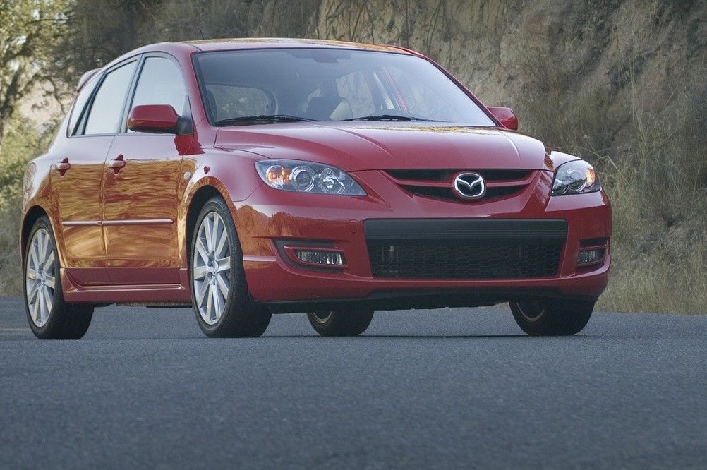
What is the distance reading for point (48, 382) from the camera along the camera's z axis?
695 centimetres

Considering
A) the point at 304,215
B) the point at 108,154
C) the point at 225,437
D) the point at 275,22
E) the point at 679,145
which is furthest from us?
the point at 275,22

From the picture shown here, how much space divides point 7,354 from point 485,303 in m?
2.74

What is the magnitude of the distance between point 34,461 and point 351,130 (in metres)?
4.97

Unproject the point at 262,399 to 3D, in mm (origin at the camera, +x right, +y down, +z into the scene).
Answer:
(-340, 608, 6363)

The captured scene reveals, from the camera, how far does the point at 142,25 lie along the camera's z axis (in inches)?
1133

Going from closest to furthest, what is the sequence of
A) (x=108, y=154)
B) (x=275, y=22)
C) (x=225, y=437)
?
(x=225, y=437) < (x=108, y=154) < (x=275, y=22)

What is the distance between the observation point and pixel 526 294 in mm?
9820

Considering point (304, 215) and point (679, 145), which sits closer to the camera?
point (304, 215)

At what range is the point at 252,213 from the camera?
941 cm

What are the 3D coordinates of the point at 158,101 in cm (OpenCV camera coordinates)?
(-127, -86, 1104)

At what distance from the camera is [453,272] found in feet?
31.2

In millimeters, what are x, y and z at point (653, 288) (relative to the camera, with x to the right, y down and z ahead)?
(2766, 489, 16038)

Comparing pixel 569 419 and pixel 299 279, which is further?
pixel 299 279

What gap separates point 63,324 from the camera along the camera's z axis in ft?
38.0

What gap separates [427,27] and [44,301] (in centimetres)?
1266

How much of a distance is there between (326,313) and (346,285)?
92.7 inches

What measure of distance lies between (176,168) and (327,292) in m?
1.50

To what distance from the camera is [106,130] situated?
11.5m

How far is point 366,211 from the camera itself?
30.7 feet

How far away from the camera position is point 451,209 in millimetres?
9502

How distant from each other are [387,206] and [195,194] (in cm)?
130
